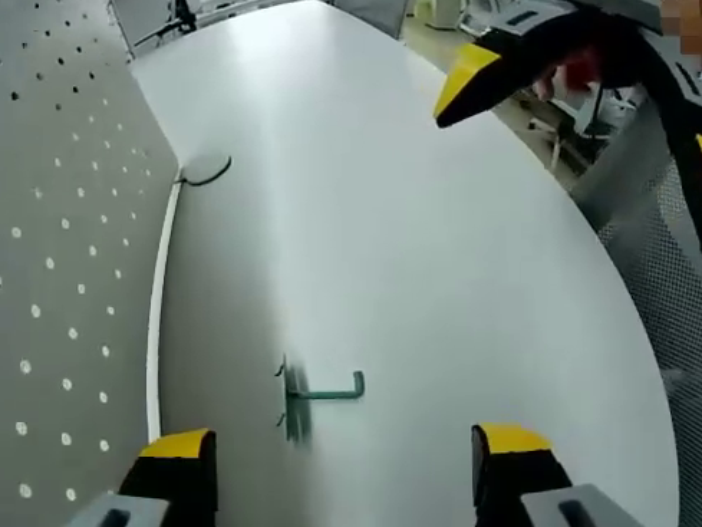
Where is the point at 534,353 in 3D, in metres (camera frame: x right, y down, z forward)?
(0.112, 0.052, 0.154)

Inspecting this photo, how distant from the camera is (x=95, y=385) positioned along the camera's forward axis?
0.10 metres

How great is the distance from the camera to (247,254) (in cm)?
20.9

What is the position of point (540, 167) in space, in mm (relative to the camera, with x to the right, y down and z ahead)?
(186, -99, 247)

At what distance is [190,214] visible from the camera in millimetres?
241

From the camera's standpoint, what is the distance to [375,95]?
33.2 centimetres

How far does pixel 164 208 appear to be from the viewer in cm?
22.8

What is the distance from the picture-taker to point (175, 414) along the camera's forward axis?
14.7cm

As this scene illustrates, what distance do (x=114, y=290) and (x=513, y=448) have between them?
0.694 ft

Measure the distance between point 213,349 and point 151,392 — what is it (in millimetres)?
53

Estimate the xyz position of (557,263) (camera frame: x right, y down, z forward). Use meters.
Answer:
(0.153, -0.003, 0.187)

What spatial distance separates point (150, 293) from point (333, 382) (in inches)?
5.67

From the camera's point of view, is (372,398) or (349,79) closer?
(372,398)

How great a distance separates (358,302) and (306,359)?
4.6 centimetres

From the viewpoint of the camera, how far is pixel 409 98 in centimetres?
32.4

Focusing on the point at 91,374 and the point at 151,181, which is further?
the point at 151,181

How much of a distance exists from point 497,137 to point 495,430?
0.29 m

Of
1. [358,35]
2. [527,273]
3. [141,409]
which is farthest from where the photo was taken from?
[358,35]

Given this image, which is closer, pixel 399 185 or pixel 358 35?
pixel 399 185

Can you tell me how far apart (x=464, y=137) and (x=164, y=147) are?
296 mm

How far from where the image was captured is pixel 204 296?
7.58 inches

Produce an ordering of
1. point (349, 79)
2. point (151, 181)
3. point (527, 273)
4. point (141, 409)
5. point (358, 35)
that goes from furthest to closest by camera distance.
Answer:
point (358, 35)
point (349, 79)
point (151, 181)
point (527, 273)
point (141, 409)

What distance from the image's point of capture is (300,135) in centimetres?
29.0
